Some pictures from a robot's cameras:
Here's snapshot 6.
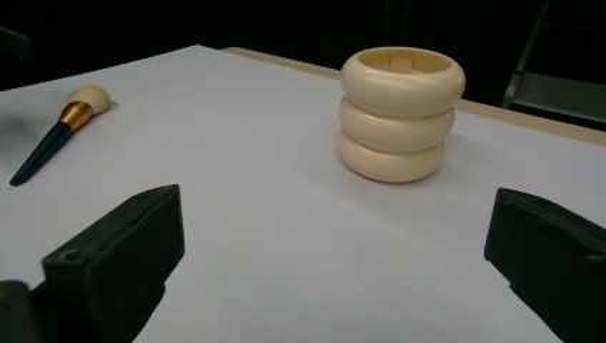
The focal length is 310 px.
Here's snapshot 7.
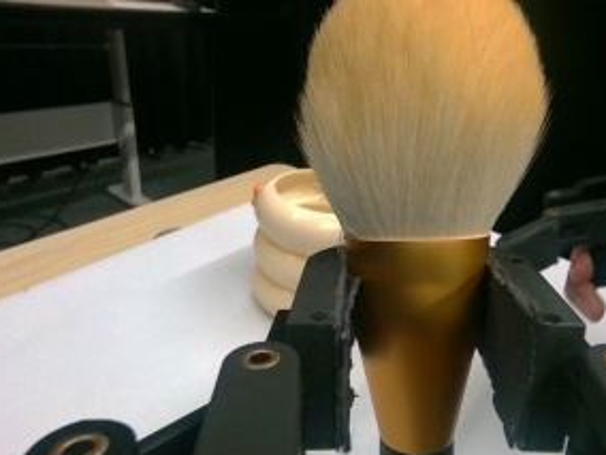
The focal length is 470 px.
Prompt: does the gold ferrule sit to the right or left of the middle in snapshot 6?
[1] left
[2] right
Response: 1

